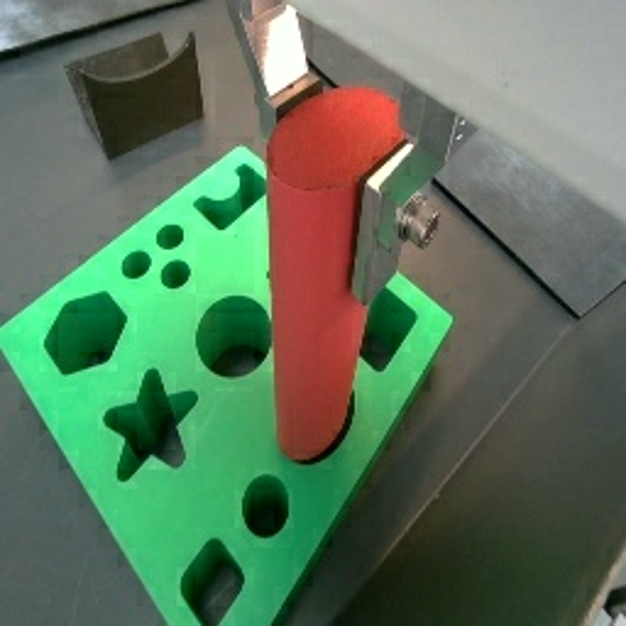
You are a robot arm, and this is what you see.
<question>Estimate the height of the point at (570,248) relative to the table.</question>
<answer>Its height is 28 mm.</answer>
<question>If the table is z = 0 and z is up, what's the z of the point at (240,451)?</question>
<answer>It's 50 mm up.</answer>
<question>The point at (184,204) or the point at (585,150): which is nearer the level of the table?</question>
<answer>It's the point at (184,204).</answer>
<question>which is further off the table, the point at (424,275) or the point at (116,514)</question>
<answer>It's the point at (116,514).</answer>
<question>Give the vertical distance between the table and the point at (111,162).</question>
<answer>It's 0 mm up.</answer>
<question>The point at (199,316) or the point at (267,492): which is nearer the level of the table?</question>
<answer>The point at (267,492) is lower.</answer>
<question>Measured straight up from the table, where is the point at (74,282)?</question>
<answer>Its height is 50 mm.</answer>
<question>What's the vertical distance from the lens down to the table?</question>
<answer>The camera is at 270 mm.</answer>
